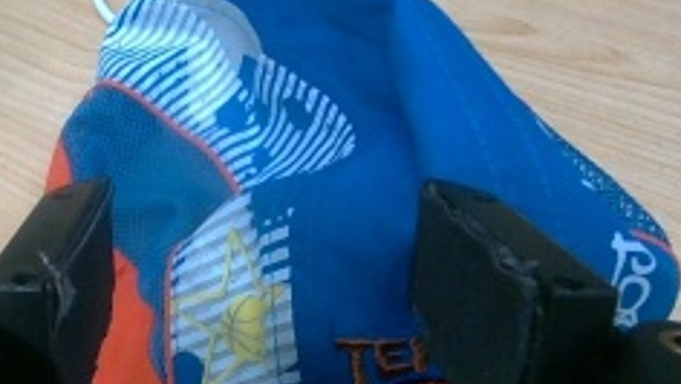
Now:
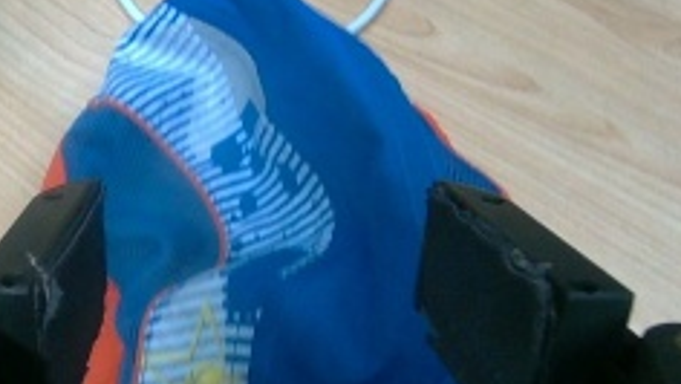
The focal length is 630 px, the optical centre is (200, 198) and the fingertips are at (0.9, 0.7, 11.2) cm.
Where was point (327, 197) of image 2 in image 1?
[343, 114]
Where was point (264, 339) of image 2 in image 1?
[300, 243]
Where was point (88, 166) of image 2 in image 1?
[90, 149]
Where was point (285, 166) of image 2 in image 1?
[292, 99]
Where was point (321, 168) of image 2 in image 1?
[333, 88]
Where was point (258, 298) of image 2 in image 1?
[287, 202]
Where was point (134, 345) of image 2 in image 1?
[160, 303]
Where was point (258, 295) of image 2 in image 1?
[287, 197]
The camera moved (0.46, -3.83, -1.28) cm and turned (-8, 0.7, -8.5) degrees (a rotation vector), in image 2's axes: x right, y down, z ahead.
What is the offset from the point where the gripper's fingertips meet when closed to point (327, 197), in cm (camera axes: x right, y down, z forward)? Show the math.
In image 1: (343, 114)
Lens distortion: small
Without the rotation = (343, 114) rotated by (8, -0.7, 8.5) degrees = (356, 45)
Parallax in y = 45 - 197 = -152 px
Pixels from centre = 45 - 198 = -153 px
Depth = (focal length * move down - pixels from centre * move ahead) / parallax = (630 * (-3.83) - (-153) * (-1.28)) / (-152) = (-2412.9 - 195.84) / (-152) = -2608.74 / (-152) = 17.2 cm
Right of the camera = (x - centre x) * depth / focal length = (327 - 200) * 17.2 / 630 = 3.5 cm
Down from the camera = (y - centre y) * depth / focal length = (197 - 198) * 17.2 / 630 = 0.0 cm
Offset = (right, down, depth) - fingertips = (3.5, 0.0, 17.2) - (0.9, 0.7, 11.2) = (2.6, -0.7, 6.0) cm
Between the fingers? no
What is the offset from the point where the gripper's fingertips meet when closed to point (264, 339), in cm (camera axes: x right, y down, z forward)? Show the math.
In image 1: (300, 243)
Lens distortion: small
Without the rotation = (300, 243) rotated by (8, -0.7, 8.5) degrees = (291, 169)
Parallax in y = 169 - 339 = -170 px
Pixels from centre = 169 - 198 = -29 px
Depth = (focal length * move down - pixels from centre * move ahead) / parallax = (630 * (-3.83) - (-29) * (-1.28)) / (-170) = (-2412.9 - 37.12) / (-170) = -2450.02 / (-170) = 14.4 cm
Right of the camera = (x - centre x) * depth / focal length = (264 - 200) * 14.4 / 630 = 1.5 cm
Down from the camera = (y - centre y) * depth / focal length = (339 - 198) * 14.4 / 630 = 3.2 cm
Offset = (right, down, depth) - fingertips = (1.5, 3.2, 14.4) - (0.9, 0.7, 11.2) = (0.6, 2.5, 3.2) cm
Between the fingers? no
